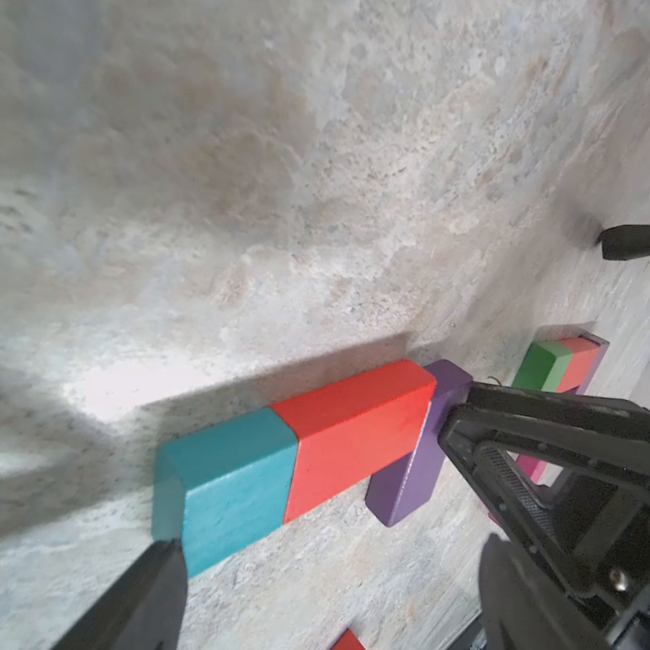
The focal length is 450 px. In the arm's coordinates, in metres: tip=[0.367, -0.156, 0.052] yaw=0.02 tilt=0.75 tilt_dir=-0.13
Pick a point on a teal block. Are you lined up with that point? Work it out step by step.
Teal block: at (234, 479)
Spot straight below the gripper: (272, 485)
Gap right in the picture ≈ -0.010 m
Gap up in the picture ≈ 0.010 m
Picture right, in the arm's axes = (cos(yaw), sin(yaw)) = (cos(0.02), sin(0.02)) = (1.000, 0.020)
Picture up, in the arm's axes = (-sin(yaw), cos(yaw)) = (-0.020, 1.000)
Move = gap right * picture right + gap up * picture up = -0.010 * (1.000, 0.020) + 0.010 * (-0.020, 1.000) = (-0.010, 0.010) m
Goal = tip + move = (0.367, -0.156) + (-0.010, 0.010) = (0.357, -0.146) m
Distance to move = sqrt((-0.010)^2 + 0.010^2) = 0.014 m
Lined up (within 0.02 m)? 0.014 < 0.02, so yes
